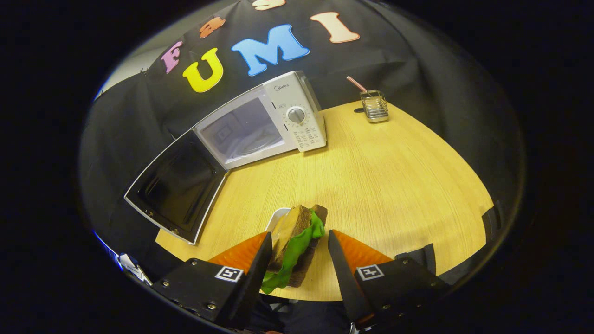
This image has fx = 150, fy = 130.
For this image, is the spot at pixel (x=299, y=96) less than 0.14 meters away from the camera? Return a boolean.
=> false
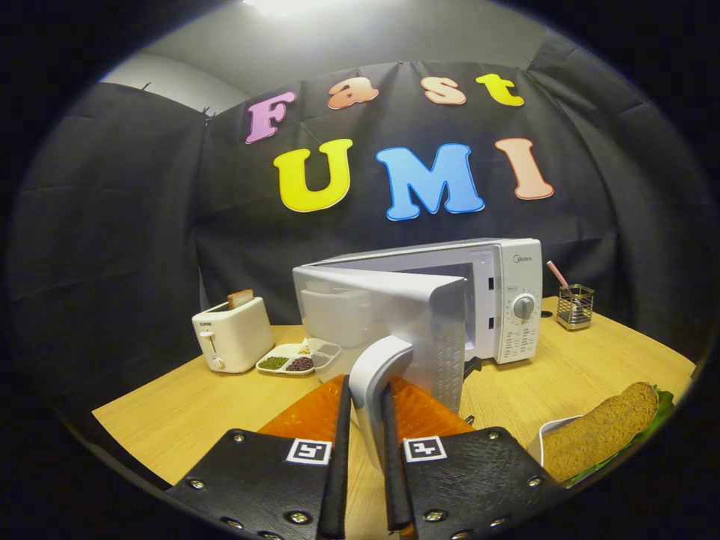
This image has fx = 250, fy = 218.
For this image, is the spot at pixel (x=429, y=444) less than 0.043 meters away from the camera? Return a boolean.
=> false
